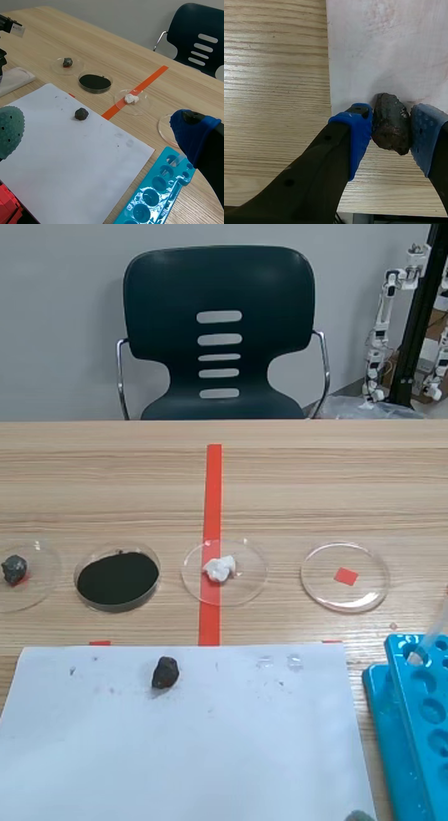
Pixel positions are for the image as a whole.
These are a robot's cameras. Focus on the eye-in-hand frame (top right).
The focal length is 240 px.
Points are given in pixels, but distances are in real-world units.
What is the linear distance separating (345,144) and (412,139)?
0.043 m

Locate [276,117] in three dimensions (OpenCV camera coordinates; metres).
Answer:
(-0.033, 0.003, 0.141)

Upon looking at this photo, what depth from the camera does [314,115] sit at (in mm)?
137

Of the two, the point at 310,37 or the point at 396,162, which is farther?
the point at 396,162

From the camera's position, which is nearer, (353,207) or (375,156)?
(375,156)

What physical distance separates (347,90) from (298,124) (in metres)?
0.043

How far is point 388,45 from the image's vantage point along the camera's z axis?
0.333 feet

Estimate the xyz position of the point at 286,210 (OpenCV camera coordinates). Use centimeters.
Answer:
(-1.3, 2.6, 6.5)

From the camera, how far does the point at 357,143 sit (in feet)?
0.385

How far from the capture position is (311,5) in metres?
0.105

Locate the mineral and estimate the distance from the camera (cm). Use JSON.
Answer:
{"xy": [389, 120], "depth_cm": 12.1}

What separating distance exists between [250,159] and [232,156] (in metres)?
0.011

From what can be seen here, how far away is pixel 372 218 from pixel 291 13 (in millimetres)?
394

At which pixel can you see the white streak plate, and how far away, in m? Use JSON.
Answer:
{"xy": [404, 33], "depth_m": 0.097}

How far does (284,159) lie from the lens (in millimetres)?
161

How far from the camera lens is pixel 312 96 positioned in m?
0.131

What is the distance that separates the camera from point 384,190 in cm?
17.1

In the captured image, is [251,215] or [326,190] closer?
[251,215]

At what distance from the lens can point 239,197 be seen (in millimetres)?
188
